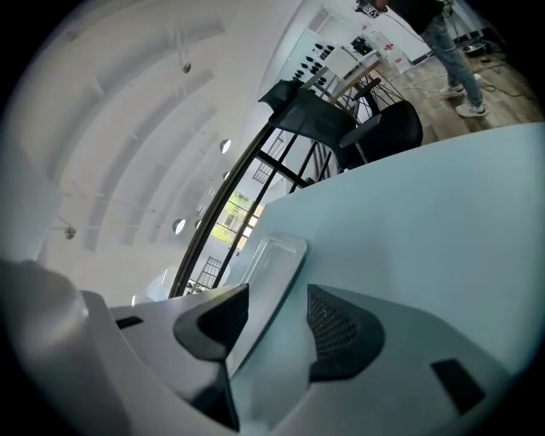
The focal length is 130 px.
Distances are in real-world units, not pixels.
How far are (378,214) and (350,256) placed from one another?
0.057 meters

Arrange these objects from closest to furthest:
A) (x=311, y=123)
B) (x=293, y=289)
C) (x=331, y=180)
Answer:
(x=293, y=289) < (x=331, y=180) < (x=311, y=123)

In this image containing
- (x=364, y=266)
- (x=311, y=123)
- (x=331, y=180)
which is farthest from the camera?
(x=311, y=123)

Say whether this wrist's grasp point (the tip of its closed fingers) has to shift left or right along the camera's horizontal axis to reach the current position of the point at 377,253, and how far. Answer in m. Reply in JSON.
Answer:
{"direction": "right", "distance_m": 0.106}

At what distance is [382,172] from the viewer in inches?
5.35

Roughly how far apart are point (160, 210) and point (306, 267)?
5124mm

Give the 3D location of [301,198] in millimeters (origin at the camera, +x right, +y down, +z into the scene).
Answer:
(66, -60, 324)

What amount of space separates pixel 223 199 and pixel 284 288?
0.667m

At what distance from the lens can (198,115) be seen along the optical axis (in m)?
2.858

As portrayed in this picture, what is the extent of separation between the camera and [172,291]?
1.844 feet

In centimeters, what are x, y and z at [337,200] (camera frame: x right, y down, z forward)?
(10.0, -3.5, 19.5)

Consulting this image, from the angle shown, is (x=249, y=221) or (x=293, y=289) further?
(x=249, y=221)

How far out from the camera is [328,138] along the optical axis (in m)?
0.702

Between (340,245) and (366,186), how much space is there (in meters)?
0.090

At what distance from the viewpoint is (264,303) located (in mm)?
217

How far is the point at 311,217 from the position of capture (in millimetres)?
239

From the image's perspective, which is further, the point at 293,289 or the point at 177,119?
the point at 177,119

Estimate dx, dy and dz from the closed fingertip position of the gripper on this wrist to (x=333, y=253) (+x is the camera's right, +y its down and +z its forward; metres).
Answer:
(0.080, -0.013, 0.046)

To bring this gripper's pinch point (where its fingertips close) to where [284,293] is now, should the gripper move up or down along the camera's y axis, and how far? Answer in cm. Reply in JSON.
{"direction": "down", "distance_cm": 5.7}

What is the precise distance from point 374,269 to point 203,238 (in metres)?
0.765

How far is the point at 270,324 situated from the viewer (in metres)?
0.171

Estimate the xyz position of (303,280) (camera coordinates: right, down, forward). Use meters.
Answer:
(0.040, 0.083, 0.171)

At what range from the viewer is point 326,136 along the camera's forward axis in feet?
2.299

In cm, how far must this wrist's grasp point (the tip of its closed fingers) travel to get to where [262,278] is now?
18.4

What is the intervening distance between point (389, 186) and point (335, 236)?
0.308 feet

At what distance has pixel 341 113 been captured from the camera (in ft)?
2.381
